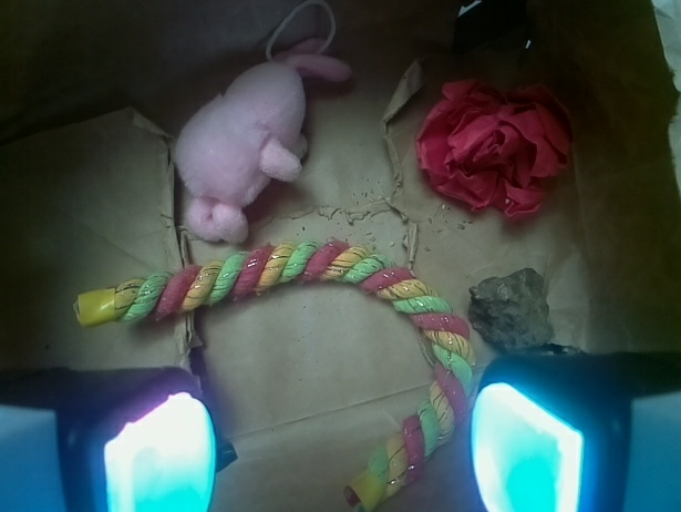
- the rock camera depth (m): 0.15
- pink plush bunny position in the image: <239, 142>
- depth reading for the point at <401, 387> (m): 0.17
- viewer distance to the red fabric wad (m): 0.14
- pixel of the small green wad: can't see any small green wad
